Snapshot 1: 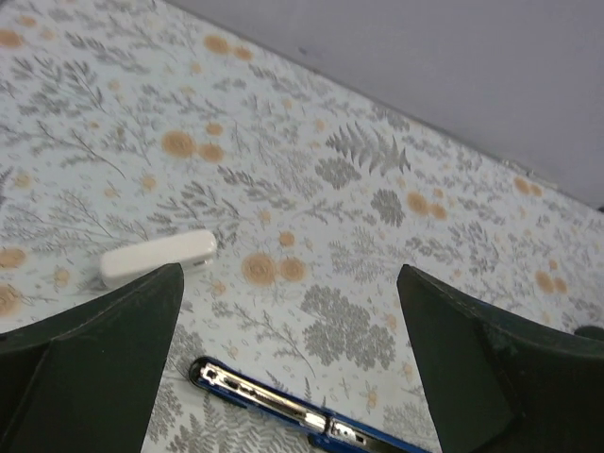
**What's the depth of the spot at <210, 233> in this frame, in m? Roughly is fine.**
approximately 0.36 meters

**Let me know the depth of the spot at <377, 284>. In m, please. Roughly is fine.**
approximately 0.47 meters

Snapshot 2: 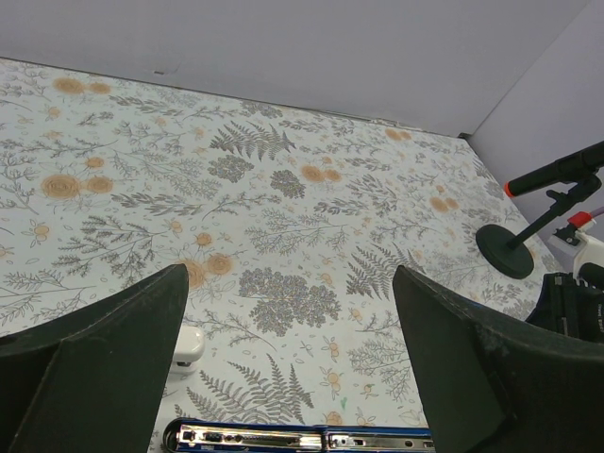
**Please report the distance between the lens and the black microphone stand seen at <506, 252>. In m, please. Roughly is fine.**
approximately 0.66 meters

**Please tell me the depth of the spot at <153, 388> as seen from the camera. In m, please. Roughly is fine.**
approximately 0.11 meters

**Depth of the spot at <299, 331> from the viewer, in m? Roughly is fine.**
approximately 0.42 meters

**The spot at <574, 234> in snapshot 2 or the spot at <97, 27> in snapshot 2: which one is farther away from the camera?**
the spot at <97, 27> in snapshot 2

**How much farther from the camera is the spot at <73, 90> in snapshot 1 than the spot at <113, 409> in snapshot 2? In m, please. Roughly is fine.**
0.34 meters

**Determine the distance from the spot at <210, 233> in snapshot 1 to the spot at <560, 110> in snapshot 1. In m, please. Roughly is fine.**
approximately 0.65 meters

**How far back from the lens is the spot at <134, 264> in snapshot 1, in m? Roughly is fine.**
approximately 0.33 meters

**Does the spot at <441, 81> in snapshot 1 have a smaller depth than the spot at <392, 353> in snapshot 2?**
no

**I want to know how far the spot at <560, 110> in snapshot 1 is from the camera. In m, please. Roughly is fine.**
approximately 0.64 meters

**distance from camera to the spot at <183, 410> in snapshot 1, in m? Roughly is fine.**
approximately 0.33 meters

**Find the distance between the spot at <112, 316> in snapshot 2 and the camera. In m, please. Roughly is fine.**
approximately 0.09 meters

